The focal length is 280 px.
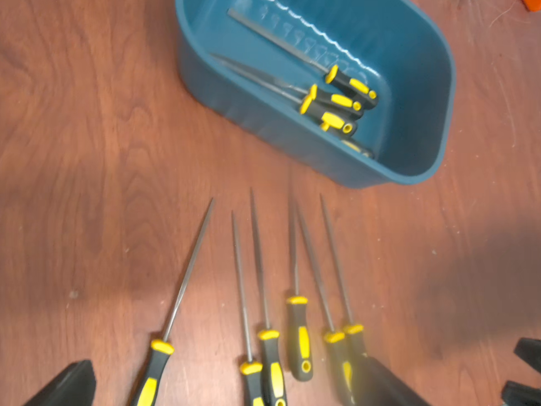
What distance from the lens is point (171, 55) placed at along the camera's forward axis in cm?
24.1

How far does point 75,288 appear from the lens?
180 mm

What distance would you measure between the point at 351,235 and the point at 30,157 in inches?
11.16

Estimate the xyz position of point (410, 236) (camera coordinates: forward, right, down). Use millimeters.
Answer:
(326, 146, 34)

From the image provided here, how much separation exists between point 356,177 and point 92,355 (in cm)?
24.6

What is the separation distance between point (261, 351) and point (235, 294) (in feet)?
0.16

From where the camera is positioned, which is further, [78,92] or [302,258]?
[302,258]

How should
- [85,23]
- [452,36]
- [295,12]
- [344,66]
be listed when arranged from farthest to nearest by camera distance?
1. [452,36]
2. [344,66]
3. [295,12]
4. [85,23]

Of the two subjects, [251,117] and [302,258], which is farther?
[302,258]

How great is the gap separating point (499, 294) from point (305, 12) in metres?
0.37

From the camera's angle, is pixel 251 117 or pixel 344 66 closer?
pixel 251 117

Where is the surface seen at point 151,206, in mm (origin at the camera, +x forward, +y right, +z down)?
(212, -96, 3)

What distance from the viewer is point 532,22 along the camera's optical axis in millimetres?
515

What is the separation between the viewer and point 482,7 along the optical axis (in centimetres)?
46.5

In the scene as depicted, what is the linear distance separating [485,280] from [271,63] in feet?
1.10

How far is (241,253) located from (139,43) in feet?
0.63

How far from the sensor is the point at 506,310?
1.220 ft

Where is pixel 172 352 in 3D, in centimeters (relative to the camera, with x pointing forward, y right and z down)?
(19.3, -7.2, 10.2)

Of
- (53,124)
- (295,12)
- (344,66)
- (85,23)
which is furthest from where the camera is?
(344,66)

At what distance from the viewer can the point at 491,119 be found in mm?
427

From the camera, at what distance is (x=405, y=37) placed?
0.31 meters

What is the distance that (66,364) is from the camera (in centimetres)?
17.0

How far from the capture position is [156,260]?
0.680 feet
